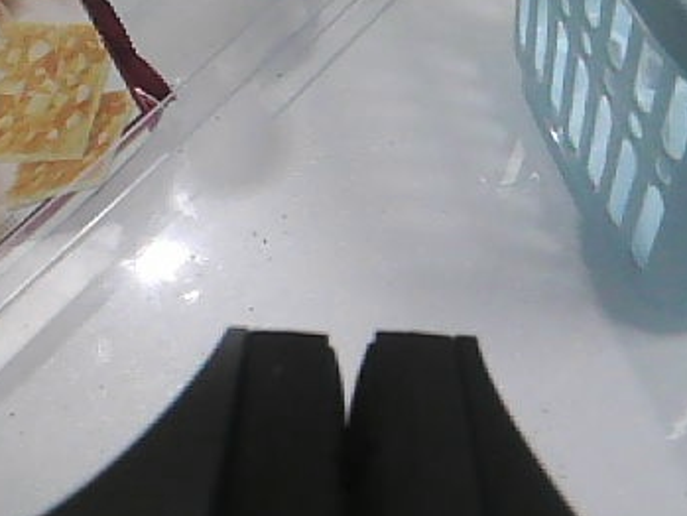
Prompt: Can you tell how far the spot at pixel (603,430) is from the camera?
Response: ~360 millimeters

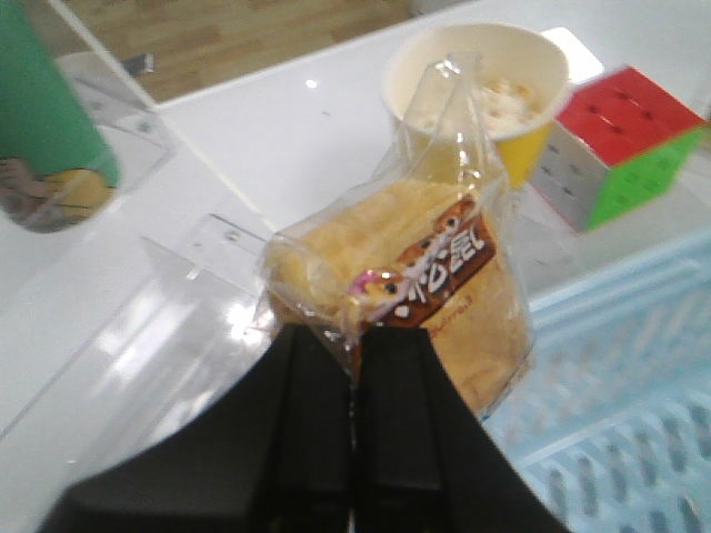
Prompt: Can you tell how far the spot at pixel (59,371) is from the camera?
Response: ~471 millimeters

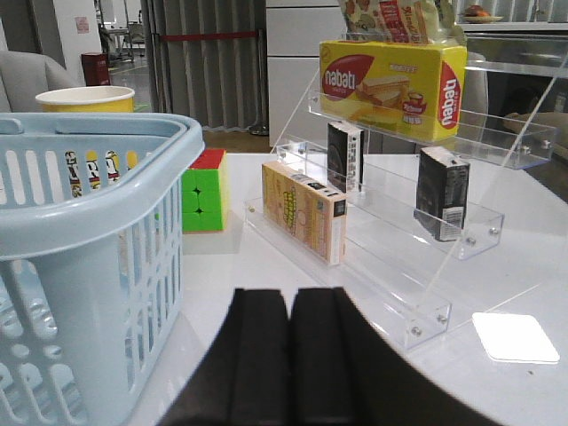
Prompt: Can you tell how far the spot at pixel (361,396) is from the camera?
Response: ~75 millimeters

